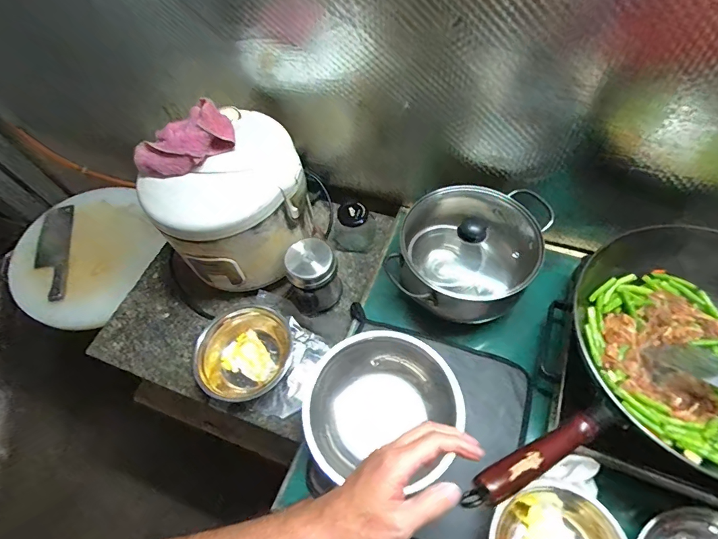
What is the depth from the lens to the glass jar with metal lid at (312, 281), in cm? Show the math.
Edge pixels: (311, 237), (312, 315)
Real span across the view ≈ 13.4 cm
Span in the image = sqrt((312 - 311)^2 + (315 - 237)^2) = 78 px
Focal length ≈ 410 px
Depth = focal length * real span / span in the image = 410 * 13.4 / 78 = 70.4 cm
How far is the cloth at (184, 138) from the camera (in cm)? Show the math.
Edge pixels: (141, 176), (226, 115)
Real span across the view ≈ 15.2 cm
Span in the image = sqrt((226 - 141)^2 + (176 - 115)^2) = 105 px
Depth = focal length * real span / span in the image = 410 * 15.2 / 105 = 59.4 cm
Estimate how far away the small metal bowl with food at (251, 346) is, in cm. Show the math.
Edge pixels: (193, 353), (291, 353)
Real span across the view ≈ 16.6 cm
Span in the image = 291 - 193 = 98 px
Depth = focal length * real span / span in the image = 410 * 16.6 / 98 = 69.4 cm
